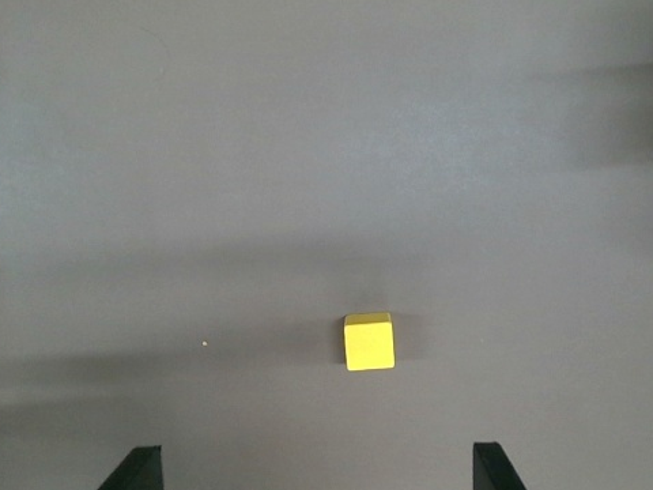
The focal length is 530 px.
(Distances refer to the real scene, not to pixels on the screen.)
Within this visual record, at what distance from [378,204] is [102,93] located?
1.045 ft

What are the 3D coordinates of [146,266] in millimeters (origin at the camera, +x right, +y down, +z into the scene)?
(-200, 24, 594)

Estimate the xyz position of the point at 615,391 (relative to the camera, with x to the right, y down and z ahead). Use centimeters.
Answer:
(32.6, 16.5, 57.0)

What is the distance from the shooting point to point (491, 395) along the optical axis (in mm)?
581

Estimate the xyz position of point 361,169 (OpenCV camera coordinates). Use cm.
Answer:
(3.8, -8.0, 56.6)

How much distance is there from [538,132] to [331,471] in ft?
1.456

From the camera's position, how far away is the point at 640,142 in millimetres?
541

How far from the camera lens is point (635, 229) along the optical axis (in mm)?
551

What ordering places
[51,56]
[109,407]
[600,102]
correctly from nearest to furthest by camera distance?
1. [600,102]
2. [51,56]
3. [109,407]

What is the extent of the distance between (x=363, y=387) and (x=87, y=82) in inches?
17.62

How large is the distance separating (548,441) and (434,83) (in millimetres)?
420

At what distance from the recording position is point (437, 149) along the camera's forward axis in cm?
55.8

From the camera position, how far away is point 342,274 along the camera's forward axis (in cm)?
57.9

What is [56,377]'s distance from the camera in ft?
2.019

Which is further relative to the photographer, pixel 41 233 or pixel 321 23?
pixel 41 233

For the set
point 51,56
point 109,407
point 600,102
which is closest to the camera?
point 600,102

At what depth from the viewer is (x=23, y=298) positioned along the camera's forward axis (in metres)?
0.608

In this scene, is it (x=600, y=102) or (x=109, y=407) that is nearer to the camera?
(x=600, y=102)

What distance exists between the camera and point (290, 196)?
1.885 ft

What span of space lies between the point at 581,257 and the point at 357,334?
0.848ft

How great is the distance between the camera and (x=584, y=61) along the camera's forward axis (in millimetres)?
537

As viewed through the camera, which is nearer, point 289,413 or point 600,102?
point 600,102

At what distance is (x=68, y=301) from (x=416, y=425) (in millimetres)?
419
